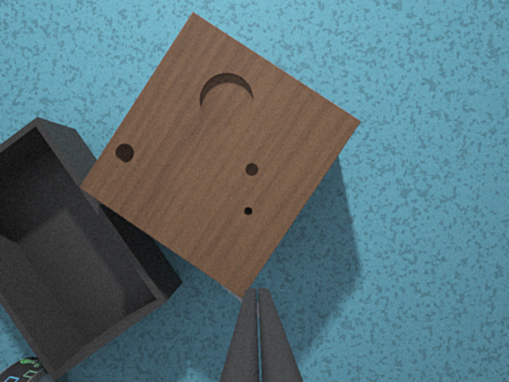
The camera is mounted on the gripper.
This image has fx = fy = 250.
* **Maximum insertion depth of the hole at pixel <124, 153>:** 1.2 cm
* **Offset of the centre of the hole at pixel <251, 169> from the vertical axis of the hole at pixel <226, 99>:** 5.6 cm
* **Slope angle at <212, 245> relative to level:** 0°
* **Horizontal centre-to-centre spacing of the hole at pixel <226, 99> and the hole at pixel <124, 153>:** 8.8 cm
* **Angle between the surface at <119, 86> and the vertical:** 90°
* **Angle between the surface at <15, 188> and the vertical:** 90°
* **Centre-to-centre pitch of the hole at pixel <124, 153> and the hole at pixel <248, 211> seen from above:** 10.5 cm
